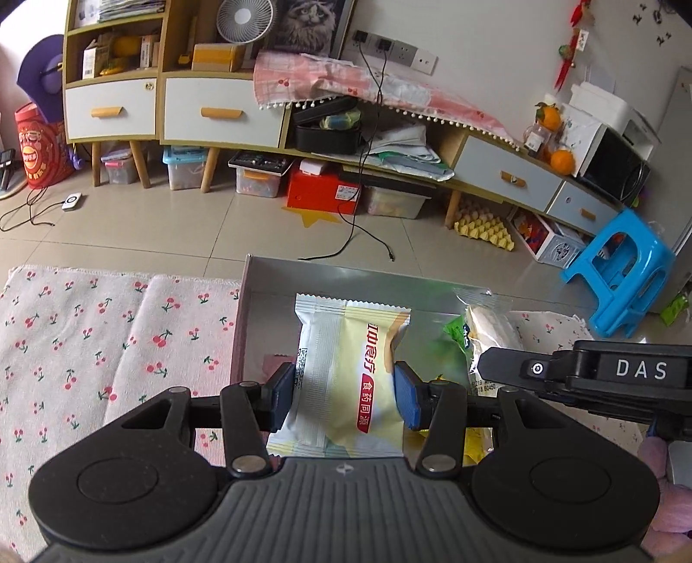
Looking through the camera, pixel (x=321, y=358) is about 15 cm away.
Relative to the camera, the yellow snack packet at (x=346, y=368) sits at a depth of 14 cm.
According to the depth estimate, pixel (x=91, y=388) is 18 cm from the camera.
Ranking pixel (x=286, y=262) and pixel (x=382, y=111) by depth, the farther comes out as pixel (x=382, y=111).
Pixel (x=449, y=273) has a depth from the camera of 96 cm.
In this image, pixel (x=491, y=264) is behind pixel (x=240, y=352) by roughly 86 cm.
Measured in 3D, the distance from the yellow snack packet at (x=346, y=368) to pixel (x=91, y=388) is 20 cm.
